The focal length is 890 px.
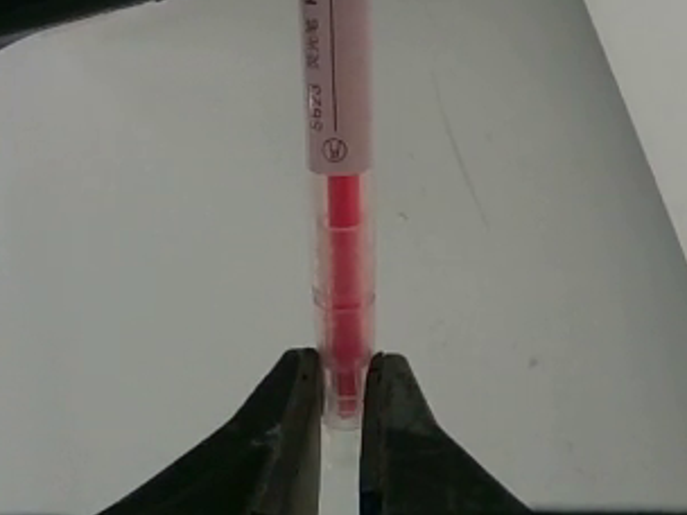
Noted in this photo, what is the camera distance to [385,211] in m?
0.816

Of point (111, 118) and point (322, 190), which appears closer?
point (322, 190)

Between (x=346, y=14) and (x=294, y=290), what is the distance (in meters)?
0.671

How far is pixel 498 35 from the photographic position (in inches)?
33.80

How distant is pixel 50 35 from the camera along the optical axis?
0.914 metres

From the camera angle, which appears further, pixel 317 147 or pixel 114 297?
pixel 114 297

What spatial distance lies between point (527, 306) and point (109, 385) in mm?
372

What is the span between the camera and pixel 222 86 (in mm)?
867

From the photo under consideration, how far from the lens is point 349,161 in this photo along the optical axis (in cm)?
12.8

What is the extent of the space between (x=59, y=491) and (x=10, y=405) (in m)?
0.092

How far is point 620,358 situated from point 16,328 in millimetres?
535

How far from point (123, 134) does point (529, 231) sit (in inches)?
15.68

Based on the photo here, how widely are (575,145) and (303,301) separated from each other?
28.6cm

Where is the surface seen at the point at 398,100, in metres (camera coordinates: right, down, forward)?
(0.054, -0.151, 0.853)

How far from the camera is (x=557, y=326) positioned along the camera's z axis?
2.473 ft

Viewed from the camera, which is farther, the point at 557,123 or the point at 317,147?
the point at 557,123

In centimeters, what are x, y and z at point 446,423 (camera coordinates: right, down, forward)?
(8.7, 14.0, 74.2)

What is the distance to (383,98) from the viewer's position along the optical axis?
0.857m

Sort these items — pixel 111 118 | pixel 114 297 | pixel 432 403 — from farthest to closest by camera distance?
1. pixel 111 118
2. pixel 114 297
3. pixel 432 403

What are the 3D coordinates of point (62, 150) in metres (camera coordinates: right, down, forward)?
(-0.271, -0.104, 0.867)

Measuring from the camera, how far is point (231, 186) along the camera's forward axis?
32.68 inches

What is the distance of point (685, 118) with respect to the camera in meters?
0.604

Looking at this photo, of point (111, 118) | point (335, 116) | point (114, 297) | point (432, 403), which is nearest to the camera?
point (335, 116)
